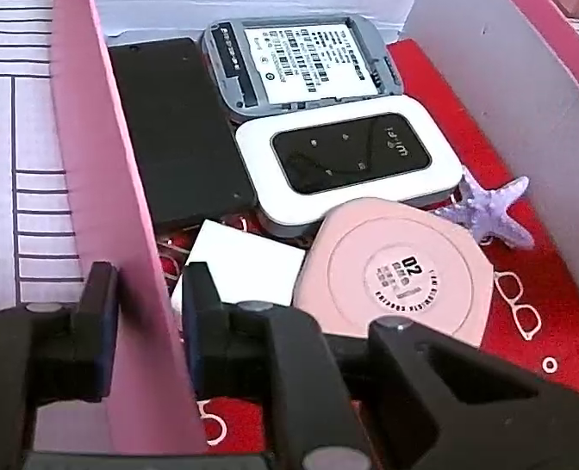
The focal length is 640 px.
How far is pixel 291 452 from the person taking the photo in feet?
0.225

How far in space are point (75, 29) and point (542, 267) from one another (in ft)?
0.724

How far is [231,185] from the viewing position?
0.259 m

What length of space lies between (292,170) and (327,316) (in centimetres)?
7.6

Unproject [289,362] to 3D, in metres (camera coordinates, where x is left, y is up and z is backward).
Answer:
(-0.001, -0.018, -0.091)

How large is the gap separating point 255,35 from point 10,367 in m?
0.263

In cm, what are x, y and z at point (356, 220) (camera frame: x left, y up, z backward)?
(-2.6, 0.5, -24.7)

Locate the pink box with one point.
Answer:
[93,132]

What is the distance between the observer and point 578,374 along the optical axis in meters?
0.247

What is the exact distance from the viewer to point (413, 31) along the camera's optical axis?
35.2 centimetres

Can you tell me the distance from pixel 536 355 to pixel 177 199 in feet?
0.530

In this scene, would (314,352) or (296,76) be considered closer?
(314,352)

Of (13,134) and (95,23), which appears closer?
(95,23)

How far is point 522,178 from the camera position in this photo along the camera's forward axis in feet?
0.947

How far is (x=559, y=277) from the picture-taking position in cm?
27.6

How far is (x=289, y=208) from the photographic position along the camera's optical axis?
0.863ft

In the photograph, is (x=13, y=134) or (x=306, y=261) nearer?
(x=306, y=261)

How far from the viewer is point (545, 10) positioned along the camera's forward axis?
266 millimetres
